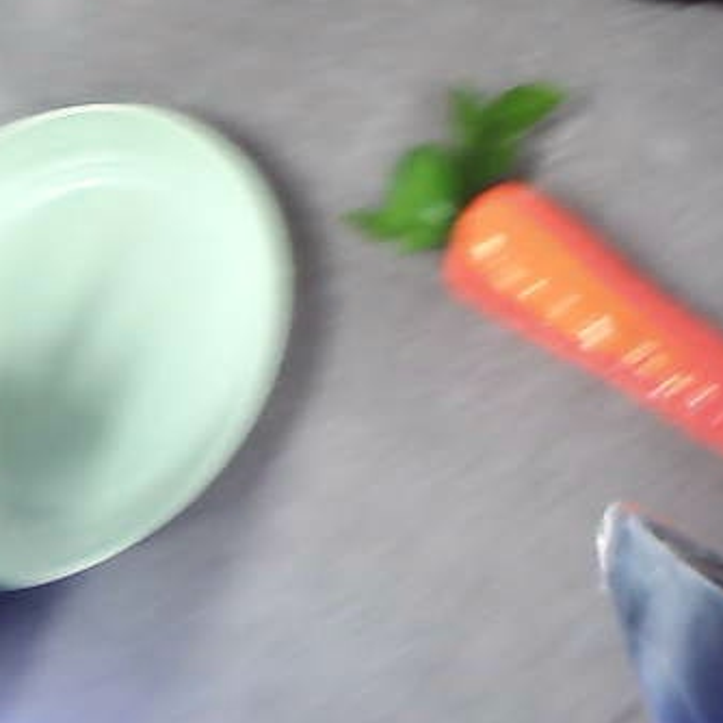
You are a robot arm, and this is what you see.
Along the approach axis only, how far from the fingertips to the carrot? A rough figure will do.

about 17 centimeters

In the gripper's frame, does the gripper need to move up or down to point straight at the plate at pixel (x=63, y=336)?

down

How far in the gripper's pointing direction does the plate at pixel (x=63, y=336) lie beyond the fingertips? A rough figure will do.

about 26 centimeters

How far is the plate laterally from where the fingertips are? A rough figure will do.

9 centimeters to the left

